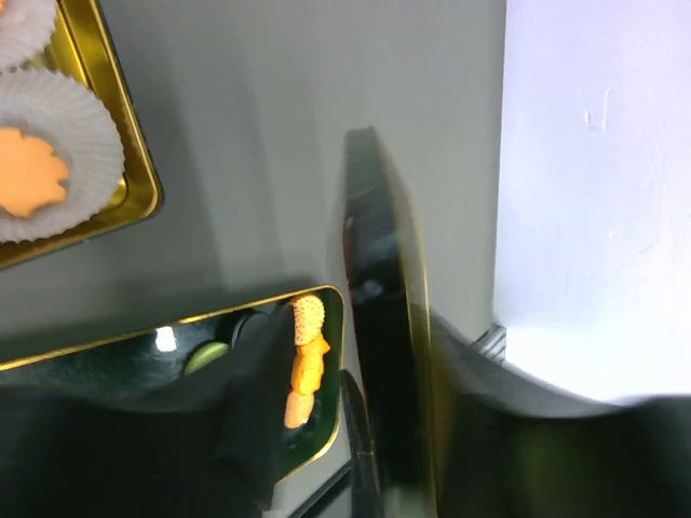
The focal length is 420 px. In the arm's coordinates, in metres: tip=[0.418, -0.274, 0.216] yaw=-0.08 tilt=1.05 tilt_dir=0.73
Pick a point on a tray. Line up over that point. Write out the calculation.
Tray: pixel (80, 51)
Going straight down, the gripper lands at: (126, 252)
Error right in the image ≈ -0.022 m
Error up in the image ≈ 0.115 m
Image right, in the arm's axes = (cos(yaw), sin(yaw)) = (cos(-0.08), sin(-0.08)) = (0.997, -0.080)
Image up, in the arm's axes = (-sin(yaw), cos(yaw)) = (0.080, 0.997)
Move = error right × image right + error up × image up = -0.022 × (0.997, -0.080) + 0.115 × (0.080, 0.997) = (-0.013, 0.116) m
Target = tip + move = (0.418, -0.274) + (-0.013, 0.116) = (0.405, -0.158) m
Length of the move = √((-0.013)² + 0.116²) = 0.117 m
Already lined up (within 0.02 m)? 0.117 ≥ 0.02, so no
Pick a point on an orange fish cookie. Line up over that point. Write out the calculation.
Orange fish cookie: pixel (32, 173)
Going straight down, the gripper lands at: (126, 252)
Error right in the image ≈ -0.050 m
Error up in the image ≈ 0.051 m
Image right, in the arm's axes = (cos(yaw), sin(yaw)) = (cos(-0.08), sin(-0.08)) = (0.997, -0.080)
Image up, in the arm's axes = (-sin(yaw), cos(yaw)) = (0.080, 0.997)
Move = error right × image right + error up × image up = -0.050 × (0.997, -0.080) + 0.051 × (0.080, 0.997) = (-0.046, 0.055) m
Target = tip + move = (0.418, -0.274) + (-0.046, 0.055) = (0.372, -0.219) m
Length of the move = √((-0.046)² + 0.055²) = 0.072 m
Already lined up (within 0.02 m)? 0.072 ≥ 0.02, so no
